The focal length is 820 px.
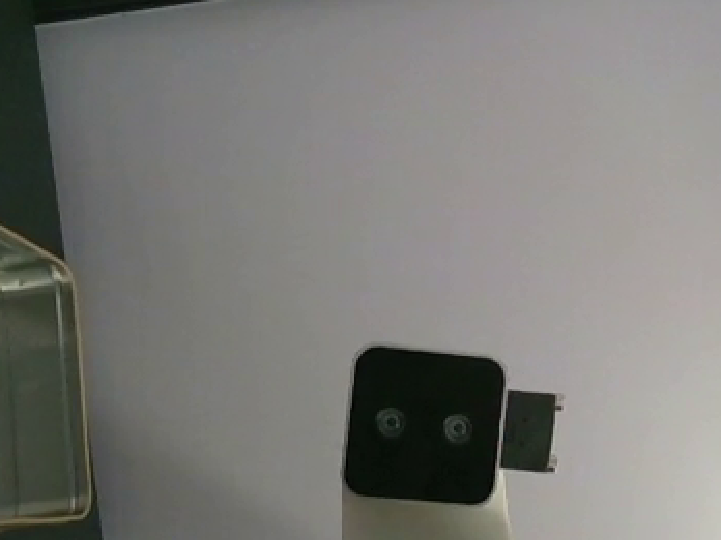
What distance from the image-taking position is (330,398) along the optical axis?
29.67 inches

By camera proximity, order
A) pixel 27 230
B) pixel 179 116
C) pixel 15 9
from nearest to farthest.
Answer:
pixel 27 230, pixel 15 9, pixel 179 116

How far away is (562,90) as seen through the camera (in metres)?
0.77

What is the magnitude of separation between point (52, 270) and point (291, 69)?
0.32 metres

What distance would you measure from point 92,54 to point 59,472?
42.5cm

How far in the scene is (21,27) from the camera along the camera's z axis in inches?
29.98

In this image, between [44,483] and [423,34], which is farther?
[423,34]

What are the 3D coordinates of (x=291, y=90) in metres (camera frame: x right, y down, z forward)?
(-0.062, -0.167, 0.806)

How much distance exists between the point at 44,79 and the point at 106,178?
0.374 feet

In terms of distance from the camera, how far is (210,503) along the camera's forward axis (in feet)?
2.46

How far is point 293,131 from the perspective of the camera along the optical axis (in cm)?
79.9

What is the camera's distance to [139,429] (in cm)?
76.7

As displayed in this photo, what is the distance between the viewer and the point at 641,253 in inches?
29.08

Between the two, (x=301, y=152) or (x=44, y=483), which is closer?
(x=44, y=483)

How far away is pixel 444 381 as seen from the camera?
0.22 m

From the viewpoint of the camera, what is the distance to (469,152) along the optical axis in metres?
0.78

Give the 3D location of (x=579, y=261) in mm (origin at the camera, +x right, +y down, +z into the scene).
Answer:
(203, -8, 745)

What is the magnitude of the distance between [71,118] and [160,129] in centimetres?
8.4

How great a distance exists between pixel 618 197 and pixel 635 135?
0.202 feet

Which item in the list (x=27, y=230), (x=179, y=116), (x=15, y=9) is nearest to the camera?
(x=27, y=230)

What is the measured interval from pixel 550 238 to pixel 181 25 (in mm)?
404

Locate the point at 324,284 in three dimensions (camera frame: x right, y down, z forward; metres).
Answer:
(-0.032, 0.015, 0.771)
